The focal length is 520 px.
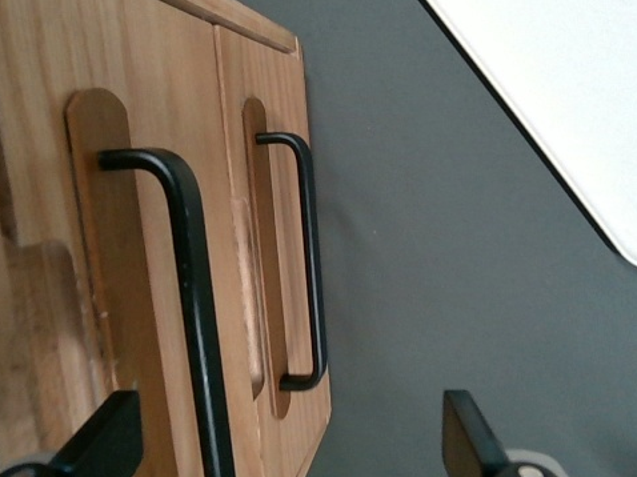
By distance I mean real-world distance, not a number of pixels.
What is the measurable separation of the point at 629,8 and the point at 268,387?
1.198 ft

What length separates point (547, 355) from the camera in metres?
0.430

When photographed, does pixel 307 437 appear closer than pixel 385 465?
Yes

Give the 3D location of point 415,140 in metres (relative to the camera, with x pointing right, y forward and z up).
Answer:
(0.079, 0.420, 0.081)

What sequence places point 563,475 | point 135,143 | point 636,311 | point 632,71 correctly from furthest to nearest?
point 563,475 → point 636,311 → point 632,71 → point 135,143

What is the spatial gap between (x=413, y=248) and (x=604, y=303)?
15.6 centimetres

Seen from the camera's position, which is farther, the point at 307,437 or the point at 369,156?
the point at 369,156

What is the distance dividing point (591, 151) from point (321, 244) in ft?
0.751

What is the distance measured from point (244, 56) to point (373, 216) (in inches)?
7.39

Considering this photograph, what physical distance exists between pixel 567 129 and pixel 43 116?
0.360 m

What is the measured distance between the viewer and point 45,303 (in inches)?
6.18

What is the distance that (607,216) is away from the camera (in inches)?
15.45

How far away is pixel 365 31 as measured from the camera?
1.346ft

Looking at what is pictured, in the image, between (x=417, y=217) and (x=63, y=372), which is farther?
(x=417, y=217)

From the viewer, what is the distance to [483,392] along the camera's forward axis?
17.79 inches

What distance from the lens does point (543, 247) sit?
41.2 centimetres

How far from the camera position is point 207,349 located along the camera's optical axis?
0.607ft

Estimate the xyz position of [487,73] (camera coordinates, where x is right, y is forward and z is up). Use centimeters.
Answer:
(13.0, 39.1, 12.7)

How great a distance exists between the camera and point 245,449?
29.8 centimetres

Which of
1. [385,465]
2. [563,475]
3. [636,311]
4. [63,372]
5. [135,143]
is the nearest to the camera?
[63,372]

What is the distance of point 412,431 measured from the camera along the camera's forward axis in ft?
1.569

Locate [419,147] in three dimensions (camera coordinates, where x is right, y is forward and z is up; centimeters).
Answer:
(8.3, 42.0, 7.5)

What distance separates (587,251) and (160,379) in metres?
0.342
